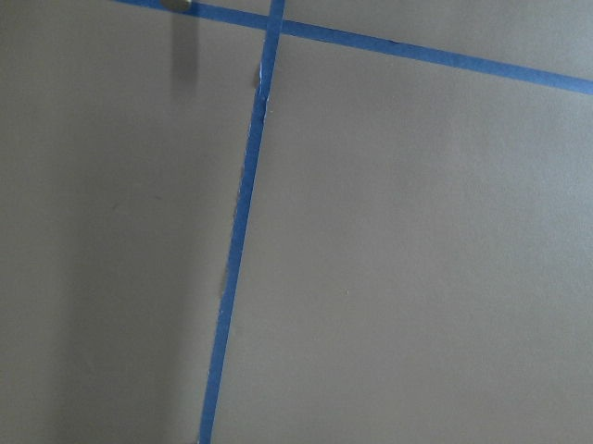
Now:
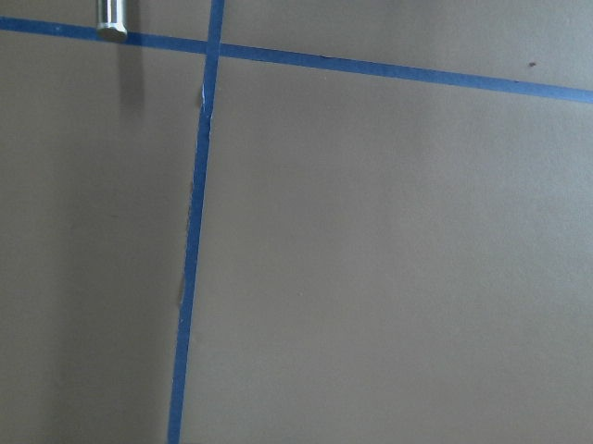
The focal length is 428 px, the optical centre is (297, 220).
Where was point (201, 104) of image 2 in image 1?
[258, 85]
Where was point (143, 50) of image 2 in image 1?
[199, 21]
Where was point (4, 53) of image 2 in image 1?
[51, 15]
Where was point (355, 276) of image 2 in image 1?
[406, 278]
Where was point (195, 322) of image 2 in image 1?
[235, 314]
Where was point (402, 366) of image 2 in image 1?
[447, 375]
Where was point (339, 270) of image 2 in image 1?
[390, 271]
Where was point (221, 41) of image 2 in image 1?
[284, 17]
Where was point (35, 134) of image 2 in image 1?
[80, 105]
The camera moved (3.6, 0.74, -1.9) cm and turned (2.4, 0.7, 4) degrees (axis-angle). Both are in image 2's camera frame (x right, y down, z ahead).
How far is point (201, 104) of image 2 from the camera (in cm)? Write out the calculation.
Same point in image 1: (258, 85)
Lens distortion: small
Without the rotation = (258, 85) rotated by (-2.4, -0.7, -4) degrees = (245, 107)
Shift in x = 245 − 201 = 44 px
Pixels from centre = 245 − 297 = -52 px
Depth = (focal length × move right − pixels from centre × move ahead) ÷ shift = (428 × 3.6 − (-52) × (-1.9)) ÷ 44 = (1540.8 − 98.8) ÷ 44 = 1442 ÷ 44 = 32.8 cm
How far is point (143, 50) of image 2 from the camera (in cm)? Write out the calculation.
Same point in image 1: (199, 21)
Lens distortion: small
Without the rotation = (199, 21) rotated by (-2.4, -0.7, -4) degrees = (182, 49)
Shift in x = 182 − 143 = 39 px
Pixels from centre = 182 − 297 = -115 px
Depth = (focal length × move right − pixels from centre × move ahead) ÷ shift = (428 × 3.6 − (-115) × (-1.9)) ÷ 39 = (1540.8 − 218.5) ÷ 39 = 1322.3 ÷ 39 = 33.9 cm
